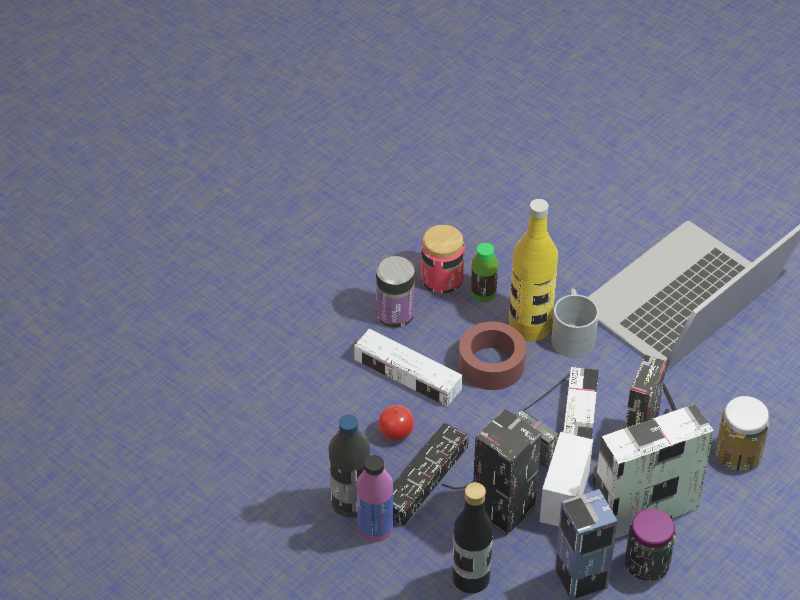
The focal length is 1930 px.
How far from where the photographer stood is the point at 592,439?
10.626ft

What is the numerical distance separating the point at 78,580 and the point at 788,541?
1135 mm

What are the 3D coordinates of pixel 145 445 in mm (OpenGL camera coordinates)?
(-426, -244, -3231)

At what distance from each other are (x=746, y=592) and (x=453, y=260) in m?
0.78

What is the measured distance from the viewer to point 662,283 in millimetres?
3459

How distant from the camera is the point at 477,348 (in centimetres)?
336.2

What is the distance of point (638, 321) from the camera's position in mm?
3397

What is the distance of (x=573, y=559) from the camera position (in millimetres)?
2953

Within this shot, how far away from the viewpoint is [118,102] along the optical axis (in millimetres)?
3798

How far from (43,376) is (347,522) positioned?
2.011 ft

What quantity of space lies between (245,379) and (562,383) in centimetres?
54.6

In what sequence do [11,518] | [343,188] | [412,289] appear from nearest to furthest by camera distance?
[11,518] < [412,289] < [343,188]

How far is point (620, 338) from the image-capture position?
11.089 ft

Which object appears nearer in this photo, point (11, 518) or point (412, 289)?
point (11, 518)

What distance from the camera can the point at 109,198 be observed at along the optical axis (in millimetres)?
3620

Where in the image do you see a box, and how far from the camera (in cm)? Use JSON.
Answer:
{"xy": [585, 544], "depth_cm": 292.0}

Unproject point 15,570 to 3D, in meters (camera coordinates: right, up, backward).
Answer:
(-0.611, -0.430, -3.064)

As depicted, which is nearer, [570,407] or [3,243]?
[570,407]
